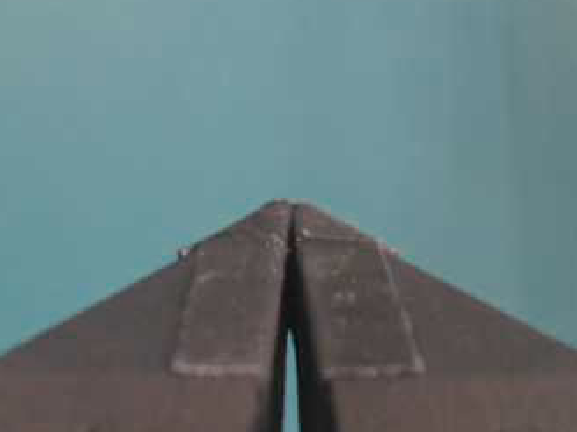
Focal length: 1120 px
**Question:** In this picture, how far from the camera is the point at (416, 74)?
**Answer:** That's 36.9 centimeters.

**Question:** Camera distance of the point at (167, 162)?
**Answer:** Maybe 35.6 centimeters.

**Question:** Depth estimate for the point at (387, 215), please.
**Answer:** The point at (387, 215) sits about 35.2 centimeters away.

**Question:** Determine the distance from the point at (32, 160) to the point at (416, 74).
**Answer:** About 12.8 centimeters.

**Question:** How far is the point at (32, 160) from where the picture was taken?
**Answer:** 35.5 centimeters, roughly.

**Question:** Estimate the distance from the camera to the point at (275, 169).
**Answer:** Approximately 35.6 centimeters.

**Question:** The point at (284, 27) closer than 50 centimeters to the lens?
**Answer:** Yep

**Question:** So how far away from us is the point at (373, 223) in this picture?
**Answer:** Around 35.1 centimeters.

